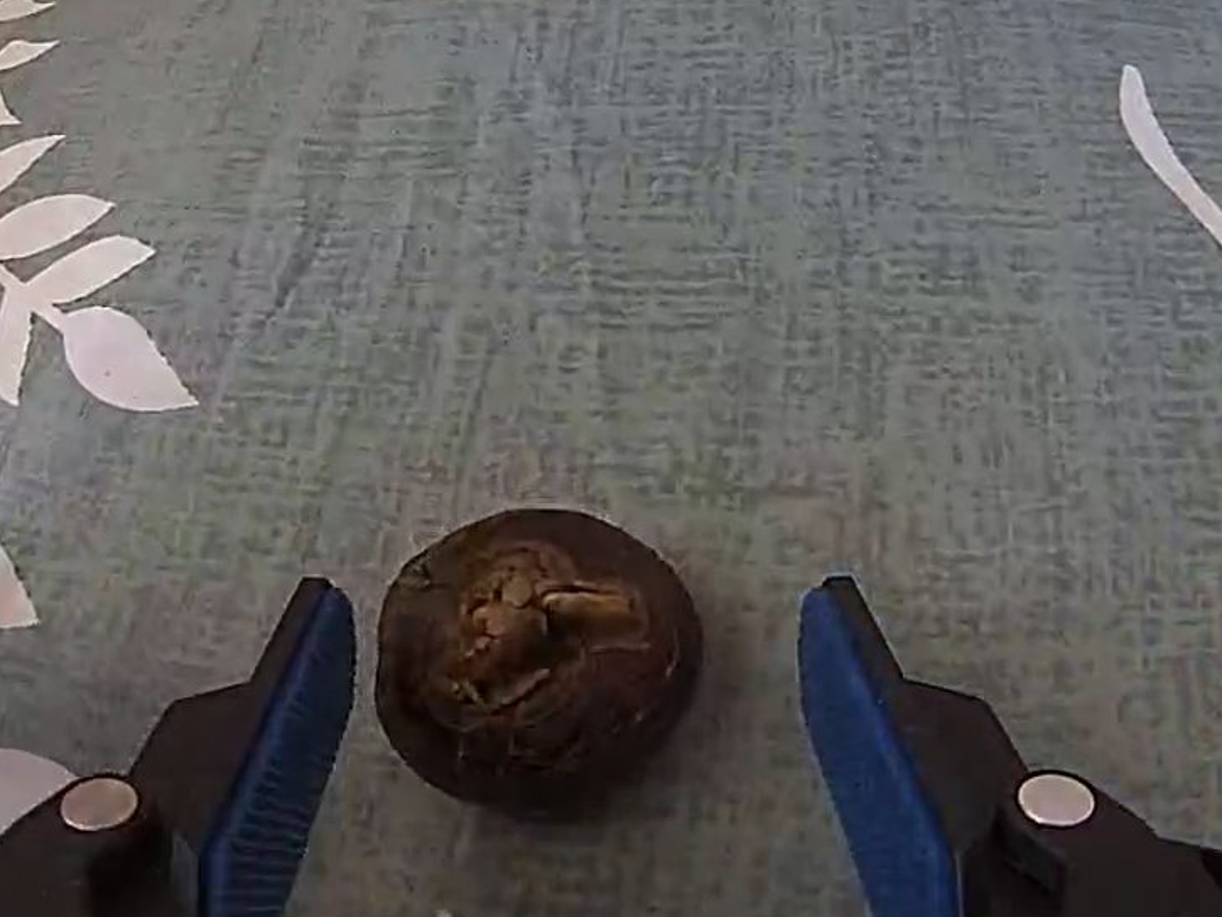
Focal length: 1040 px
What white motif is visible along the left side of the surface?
Leaves on a stem
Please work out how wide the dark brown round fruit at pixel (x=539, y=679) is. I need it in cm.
4.0cm
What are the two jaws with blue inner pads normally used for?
They are normally used for grasping and holding objects.
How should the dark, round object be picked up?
It should be held gently but securely around its opposite sides.
